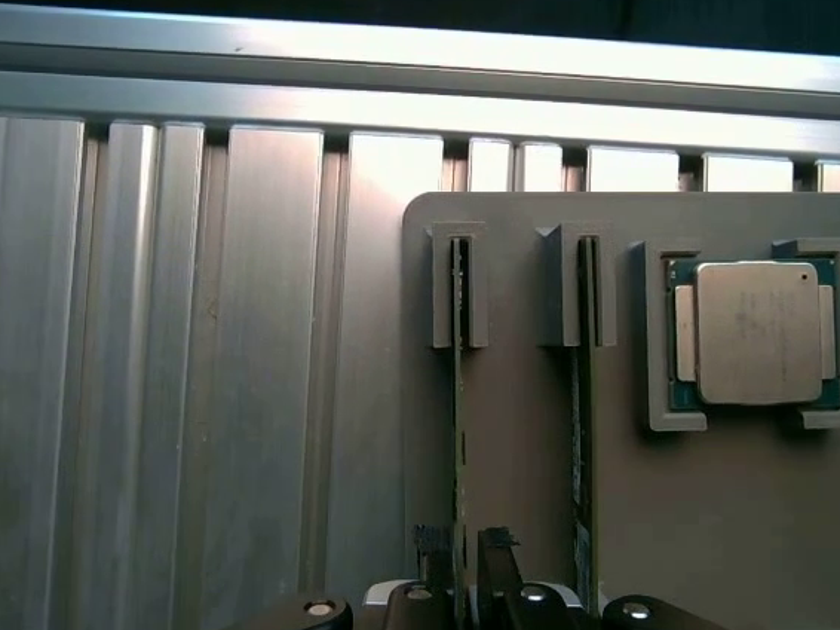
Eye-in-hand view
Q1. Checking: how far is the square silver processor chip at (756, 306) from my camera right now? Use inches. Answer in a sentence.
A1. Measured from the camera, the square silver processor chip at (756, 306) is 6.8 inches away.

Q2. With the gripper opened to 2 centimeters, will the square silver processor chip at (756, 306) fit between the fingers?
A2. nope

